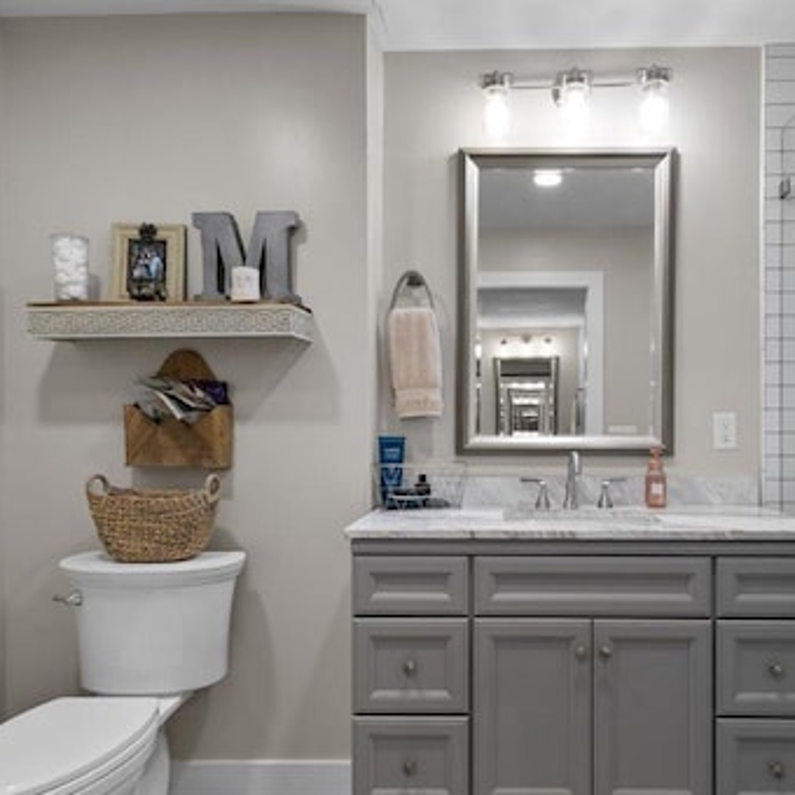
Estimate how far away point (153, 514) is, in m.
2.13
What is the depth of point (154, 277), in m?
2.36
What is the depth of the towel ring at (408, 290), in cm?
255.6
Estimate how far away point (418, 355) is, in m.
2.47
